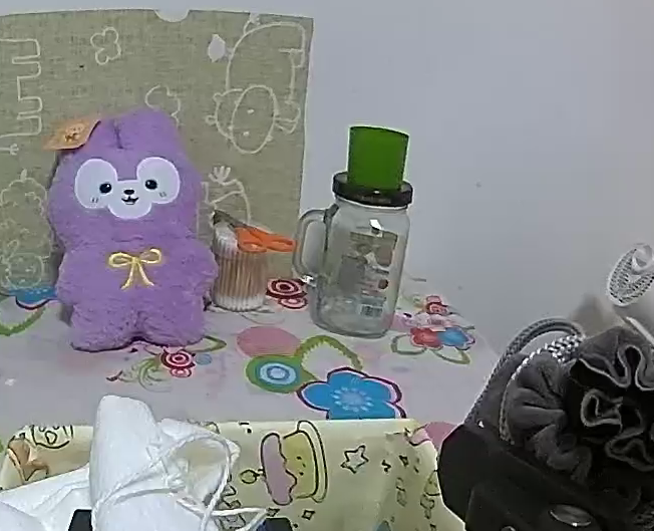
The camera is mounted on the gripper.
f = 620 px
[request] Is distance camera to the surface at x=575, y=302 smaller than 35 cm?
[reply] No.
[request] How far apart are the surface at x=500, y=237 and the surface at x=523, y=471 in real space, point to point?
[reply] 699 mm.
